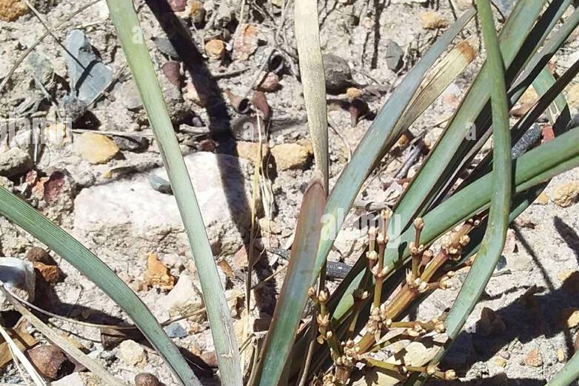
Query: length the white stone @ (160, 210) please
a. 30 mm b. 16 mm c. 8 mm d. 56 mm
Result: d. 56 mm
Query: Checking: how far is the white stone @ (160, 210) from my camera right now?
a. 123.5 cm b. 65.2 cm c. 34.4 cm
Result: c. 34.4 cm
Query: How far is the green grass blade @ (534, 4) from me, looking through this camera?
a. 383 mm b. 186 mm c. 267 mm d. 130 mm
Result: c. 267 mm
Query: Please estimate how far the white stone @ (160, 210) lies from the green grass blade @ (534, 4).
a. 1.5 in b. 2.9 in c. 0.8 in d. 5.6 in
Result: d. 5.6 in
